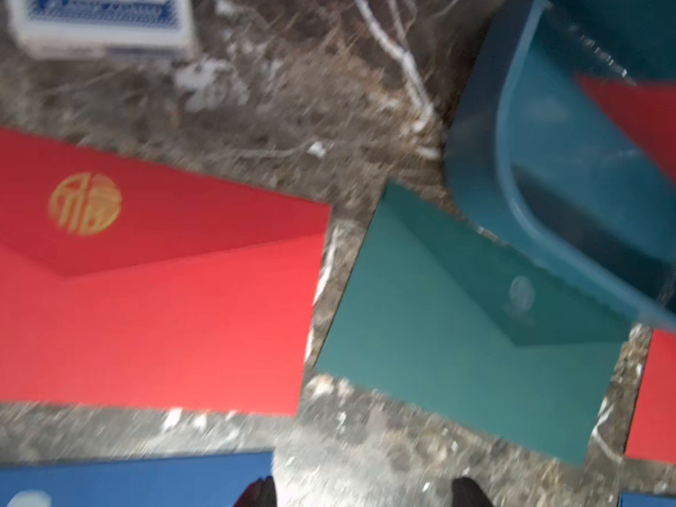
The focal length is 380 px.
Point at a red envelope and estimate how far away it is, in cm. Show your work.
Position in the image: (34, 268)
Endpoints: (34, 399), (75, 147)
Apparent span = sqrt((75 - 34)**2 + (399 - 147)**2) = 255 px
Physical span ~ 10.9 cm
Depth = focal length * physical span / apparent span = 380 * 10.9 / 255 = 16.2 cm
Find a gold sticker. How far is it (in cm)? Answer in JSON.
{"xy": [87, 197], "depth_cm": 17.2}
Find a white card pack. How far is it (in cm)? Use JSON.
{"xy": [90, 1], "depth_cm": 15.4}
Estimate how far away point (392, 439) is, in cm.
23.3
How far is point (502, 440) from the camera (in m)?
0.260
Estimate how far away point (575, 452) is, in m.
0.282
